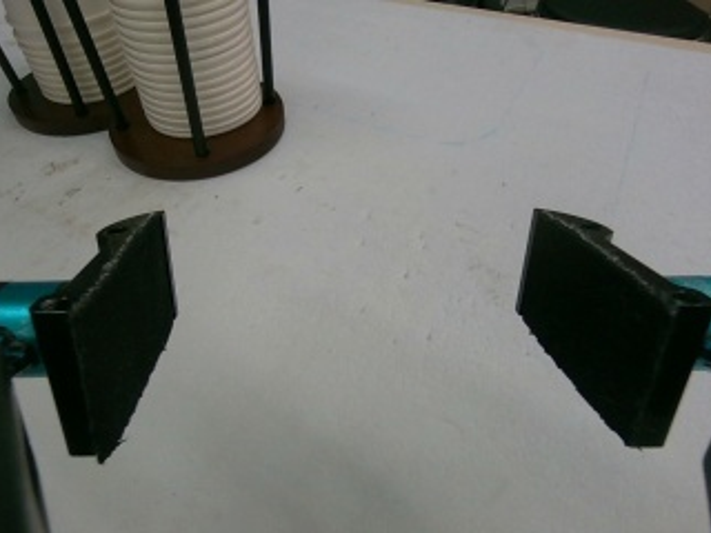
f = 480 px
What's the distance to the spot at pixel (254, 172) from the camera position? That's 269 millimetres.
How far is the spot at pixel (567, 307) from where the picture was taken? About 97 millimetres from the camera.
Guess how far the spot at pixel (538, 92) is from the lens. 334 millimetres.
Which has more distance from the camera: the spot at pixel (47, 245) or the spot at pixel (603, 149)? It would be the spot at pixel (603, 149).
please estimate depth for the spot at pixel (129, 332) 84 millimetres from the camera.
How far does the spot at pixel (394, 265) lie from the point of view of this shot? About 222 millimetres.
